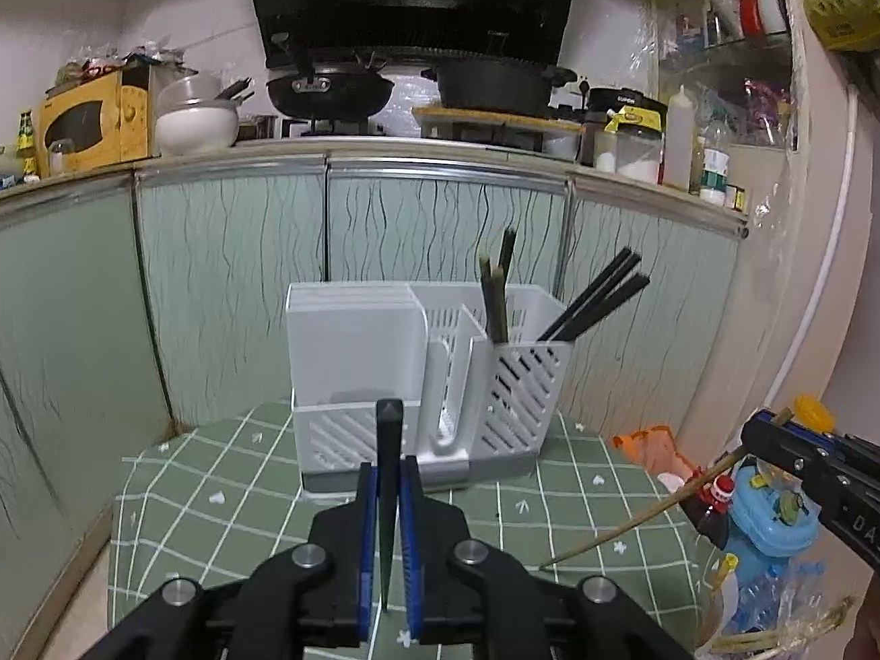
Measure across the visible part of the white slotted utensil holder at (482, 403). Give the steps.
Real size ≈ 26.5 cm
Edge pixels: (293, 388), (563, 378)
Apparent size = √((563 - 293)² + (388 - 378)²) = 270 px
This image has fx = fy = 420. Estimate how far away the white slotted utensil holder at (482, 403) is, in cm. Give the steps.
Depth = focal length × real size / apparent size = 420 × 26.5 / 270 = 41.2 cm
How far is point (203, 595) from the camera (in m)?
0.063
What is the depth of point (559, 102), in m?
1.069
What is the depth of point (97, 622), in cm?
64.9
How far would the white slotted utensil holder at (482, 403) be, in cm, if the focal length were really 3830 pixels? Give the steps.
Depth = focal length × real size / apparent size = 3830 × 26.5 / 270 = 375.9 cm
